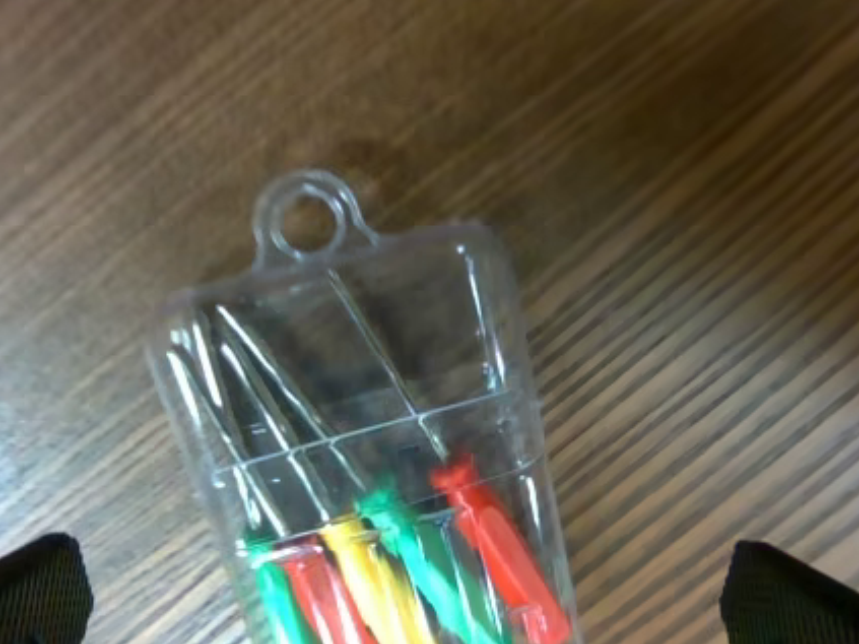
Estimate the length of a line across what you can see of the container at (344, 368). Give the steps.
Real size ≈ 8.1 cm
Opposite edges: (192, 477), (540, 413)
Size in pixels = √((540 − 192)² + (477 − 413)²) = 354 px
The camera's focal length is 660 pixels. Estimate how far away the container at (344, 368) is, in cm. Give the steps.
Distance from the camera = focal length × real size / size in pixels = 660 × 8.1 / 354 = 15.1 cm
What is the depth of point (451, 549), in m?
0.154
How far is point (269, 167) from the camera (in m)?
0.135
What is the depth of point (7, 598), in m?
0.076
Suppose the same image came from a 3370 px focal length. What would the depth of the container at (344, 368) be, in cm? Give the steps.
Distance from the camera = focal length × real size / size in pixels = 3370 × 8.1 / 354 = 77.1 cm
